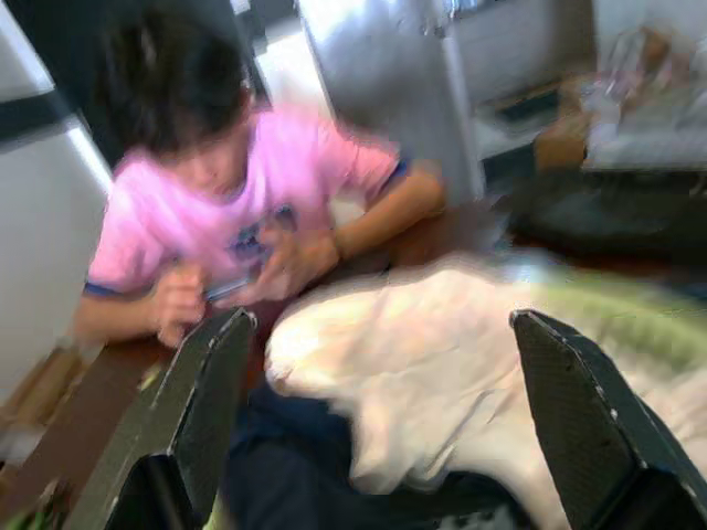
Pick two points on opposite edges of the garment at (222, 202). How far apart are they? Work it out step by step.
True span: about 50.4 cm
Opposite edges: (100, 240), (396, 148)
Span in pixels = sqrt((396 - 100)^2 + (240 - 148)^2) = 310 px
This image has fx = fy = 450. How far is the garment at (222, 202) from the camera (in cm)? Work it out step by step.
Distance = focal length * true span / span in pixels = 450 * 50.4 / 310 = 73.2 cm
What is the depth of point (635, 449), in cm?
6.6
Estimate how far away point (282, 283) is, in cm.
57.5
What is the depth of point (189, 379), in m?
0.078
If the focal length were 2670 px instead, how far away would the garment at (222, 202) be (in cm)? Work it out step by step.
Distance = focal length * true span / span in pixels = 2670 * 50.4 / 310 = 434.1 cm
